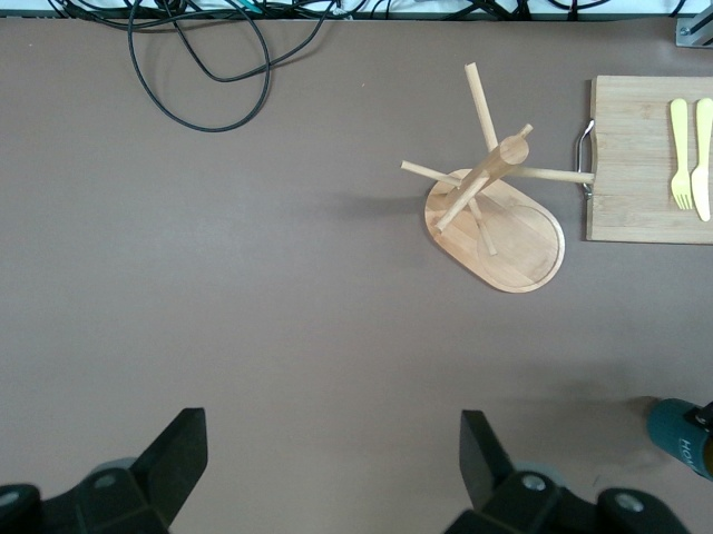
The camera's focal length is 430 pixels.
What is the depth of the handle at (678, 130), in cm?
61.4
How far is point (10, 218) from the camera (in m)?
0.663
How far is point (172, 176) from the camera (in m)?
0.657
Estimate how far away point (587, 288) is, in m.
0.640
